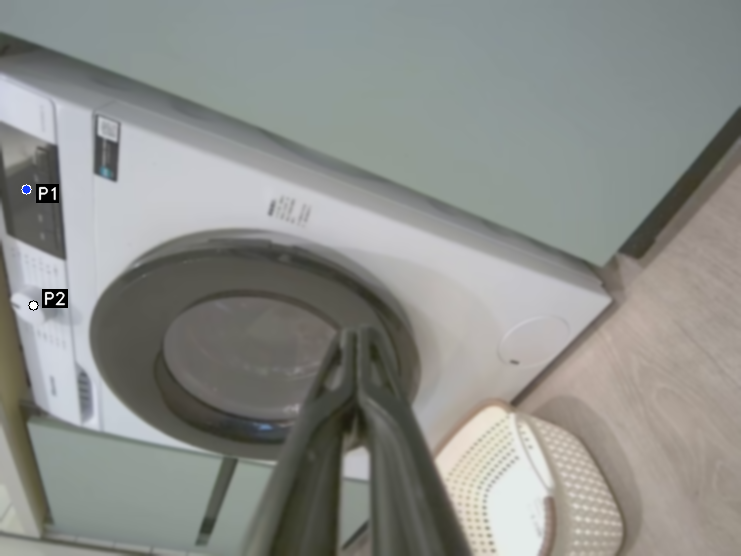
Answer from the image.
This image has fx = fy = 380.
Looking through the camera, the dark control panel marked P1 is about 44.1 centimetres away.
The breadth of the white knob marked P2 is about 5.6 centimetres.
